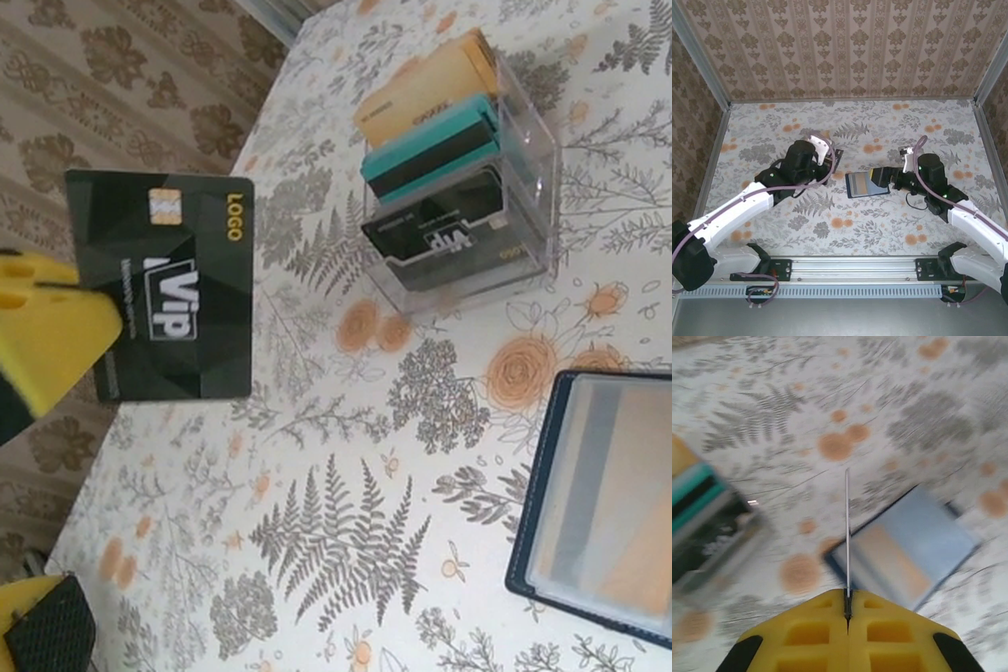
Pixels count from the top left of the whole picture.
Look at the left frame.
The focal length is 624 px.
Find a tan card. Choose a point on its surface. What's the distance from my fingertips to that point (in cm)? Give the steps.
Where the fingertips would meet: pixel (397, 601), depth ≈ 9.3 cm
Tan card: pixel (641, 500), depth ≈ 24.1 cm
Ahead = object depth - fingertip depth = 24.1 - 9.3 = 14.8 cm
Right of the fingertips ≈ 9.6 cm
Down from the fingertips ≈ 1.8 cm
Straight-line distance = sqrt(ahead^2 + right^2 + down^2) = sqrt(14.8^2 + 9.6^2 + 1.8^2) = 17.7 cm
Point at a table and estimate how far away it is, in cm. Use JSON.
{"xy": [354, 525], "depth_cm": 35.9}
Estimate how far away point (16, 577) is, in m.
0.695
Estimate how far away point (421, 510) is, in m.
0.329
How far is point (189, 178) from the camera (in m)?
0.184
